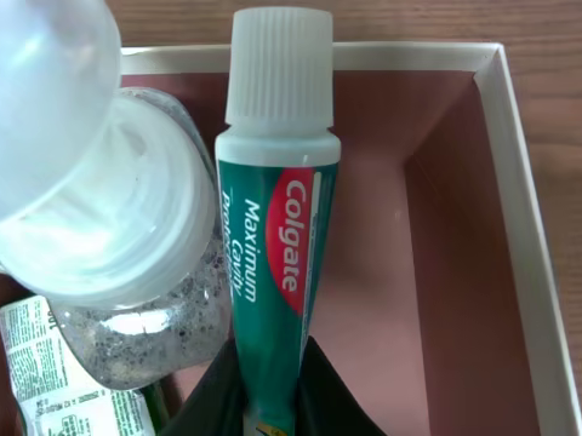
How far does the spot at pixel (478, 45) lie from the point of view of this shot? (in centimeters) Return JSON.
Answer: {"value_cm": 12.4}
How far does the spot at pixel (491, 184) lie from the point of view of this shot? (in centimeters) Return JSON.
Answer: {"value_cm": 12.3}
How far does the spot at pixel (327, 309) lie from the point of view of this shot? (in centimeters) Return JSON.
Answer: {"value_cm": 18.8}
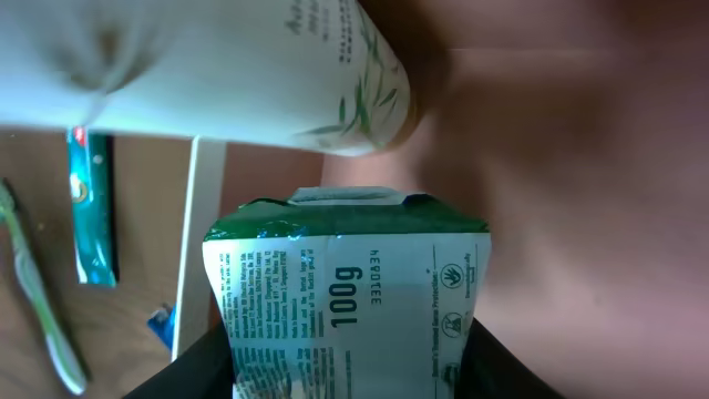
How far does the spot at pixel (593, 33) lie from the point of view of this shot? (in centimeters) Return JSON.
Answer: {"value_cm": 13.4}
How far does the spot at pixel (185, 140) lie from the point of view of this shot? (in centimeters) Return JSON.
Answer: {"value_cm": 22.8}
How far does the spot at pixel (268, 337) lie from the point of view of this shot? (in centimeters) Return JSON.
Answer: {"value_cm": 7.1}
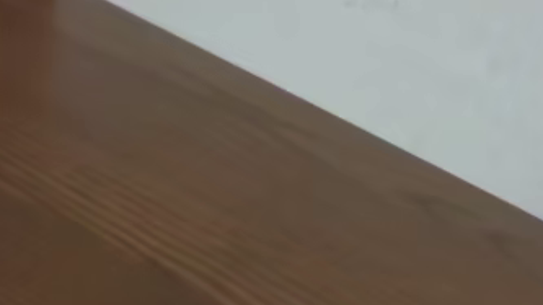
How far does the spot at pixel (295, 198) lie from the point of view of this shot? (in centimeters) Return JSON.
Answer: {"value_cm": 46.2}
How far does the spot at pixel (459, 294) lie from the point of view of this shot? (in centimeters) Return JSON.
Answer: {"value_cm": 40.8}
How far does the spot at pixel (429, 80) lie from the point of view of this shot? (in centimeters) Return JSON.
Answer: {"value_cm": 58.0}
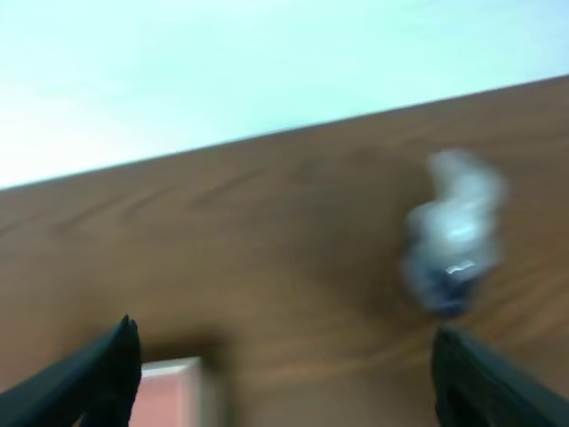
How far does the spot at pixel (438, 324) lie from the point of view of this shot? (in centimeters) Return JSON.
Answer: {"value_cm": 38.5}
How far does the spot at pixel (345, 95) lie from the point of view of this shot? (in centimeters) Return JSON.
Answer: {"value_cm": 53.7}
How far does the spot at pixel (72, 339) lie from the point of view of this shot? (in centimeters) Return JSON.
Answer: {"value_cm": 42.9}
